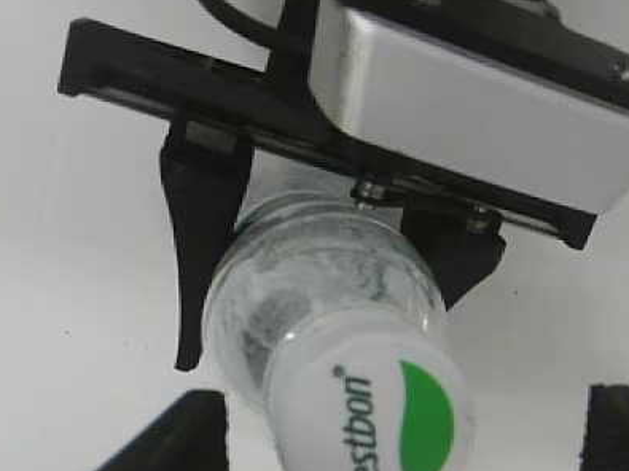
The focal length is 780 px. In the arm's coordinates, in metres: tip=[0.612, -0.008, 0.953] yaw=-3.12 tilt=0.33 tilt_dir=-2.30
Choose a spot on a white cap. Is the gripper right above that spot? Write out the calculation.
White cap: at (371, 436)
Spot straight below the gripper: (412, 446)
Gap right in the image ≈ -0.008 m
Gap up in the image ≈ 0.005 m
Image right, in the arm's axes = (cos(yaw), sin(yaw)) = (cos(-3.12), sin(-3.12)) = (-1.000, -0.022)
Image up, in the arm's axes = (-sin(yaw), cos(yaw)) = (0.022, -1.000)
Move = gap right × image right + gap up × image up = -0.008 × (-1.000, -0.022) + 0.005 × (0.022, -1.000) = (0.008, -0.005) m
Target = tip + move = (0.612, -0.008) + (0.008, -0.005) = (0.620, -0.013) m
Length of the move = √(0.008² + (-0.005)²) = 0.009 m
Lined up (within 0.02 m)? 0.009 < 0.02, so yes
